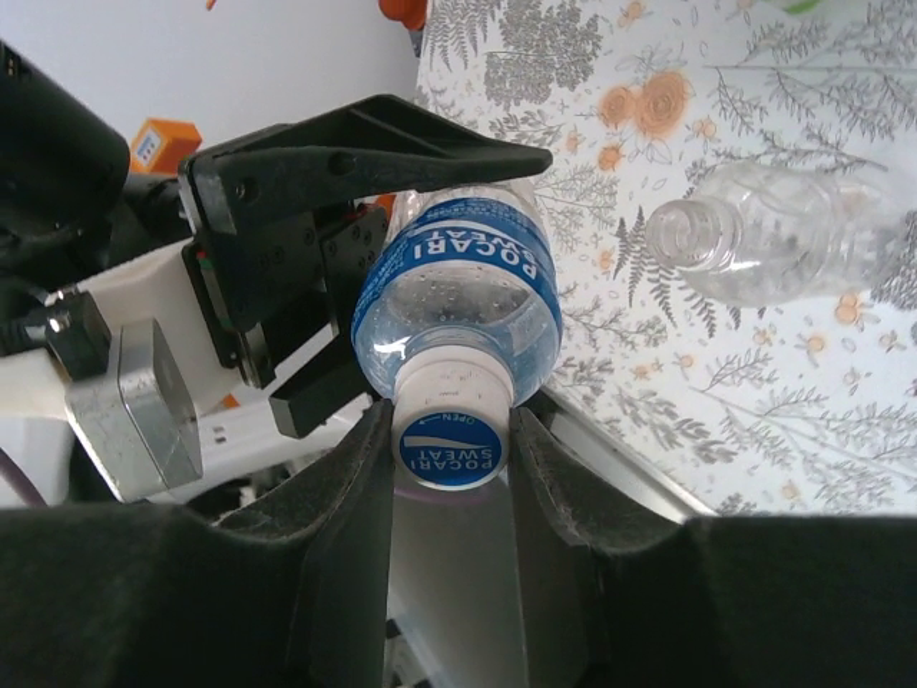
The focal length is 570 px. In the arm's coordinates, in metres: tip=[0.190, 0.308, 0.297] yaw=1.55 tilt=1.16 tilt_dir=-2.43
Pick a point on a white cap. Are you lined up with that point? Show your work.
White cap: at (453, 390)
Going straight down, the gripper lands at: (892, 346)
Gap right in the picture ≈ 0.015 m (measured parallel to the ground, though from here the point appears left of the landing spot)
Gap up in the picture ≈ 0.010 m (measured parallel to the ground, though from here the point appears below the landing spot)
Picture right, in the arm's axes = (cos(yaw), sin(yaw)) = (cos(1.55), sin(1.55)) = (0.021, 1.000)
Picture up, in the arm's axes = (-sin(yaw), cos(yaw)) = (-1.000, 0.021)
Move = gap right · picture right + gap up · picture up = 0.015 · (0.021, 1.000) + 0.010 · (-1.000, 0.021) = (-0.010, 0.015) m
Goal = tip + move = (0.190, 0.308) + (-0.010, 0.015) = (0.180, 0.323) m
Length of the move = √((-0.010)² + 0.015²) = 0.018 m
Lined up (within 0.02 m)? 0.018 < 0.02, so yes
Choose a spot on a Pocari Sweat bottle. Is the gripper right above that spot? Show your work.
Pocari Sweat bottle: at (456, 318)
Going straight down, the gripper lands at: (892, 346)
Gap right in the picture ≈ -0.007 m
Gap up in the picture ≈ 0.025 m
Picture right, in the arm's axes = (cos(yaw), sin(yaw)) = (cos(1.55), sin(1.55)) = (0.021, 1.000)
Picture up, in the arm's axes = (-sin(yaw), cos(yaw)) = (-1.000, 0.021)
Move = gap right · picture right + gap up · picture up = -0.007 · (0.021, 1.000) + 0.025 · (-1.000, 0.021) = (-0.025, -0.006) m
Goal = tip + move = (0.190, 0.308) + (-0.025, -0.006) = (0.165, 0.302) m
Length of the move = √((-0.025)² + (-0.006)²) = 0.026 m
Lined up (within 0.02 m)? 0.026 ≥ 0.02, so no
